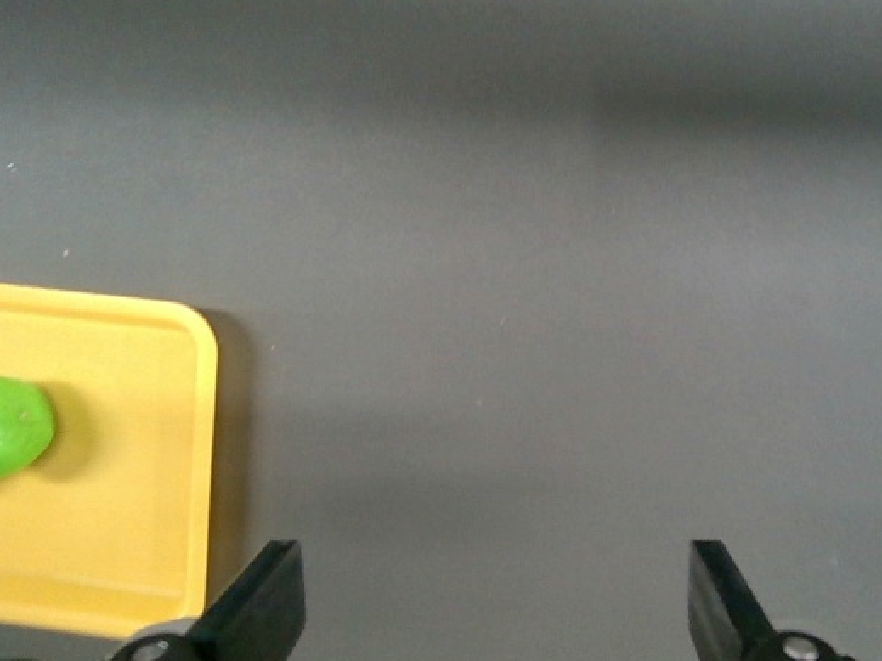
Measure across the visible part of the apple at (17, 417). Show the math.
Physical span ~ 6.8 cm
Edge pixels: (17, 379), (17, 471)
Span in the image = 471 - 379 = 92 px
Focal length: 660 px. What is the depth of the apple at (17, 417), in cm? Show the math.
Distance from the camera = focal length * physical span / span in the image = 660 * 6.8 / 92 = 48.8 cm
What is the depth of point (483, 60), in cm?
47.8
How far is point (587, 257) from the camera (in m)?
0.484
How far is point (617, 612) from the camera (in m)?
0.504
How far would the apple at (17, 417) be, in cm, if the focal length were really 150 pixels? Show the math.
Distance from the camera = focal length * physical span / span in the image = 150 * 6.8 / 92 = 11.1 cm
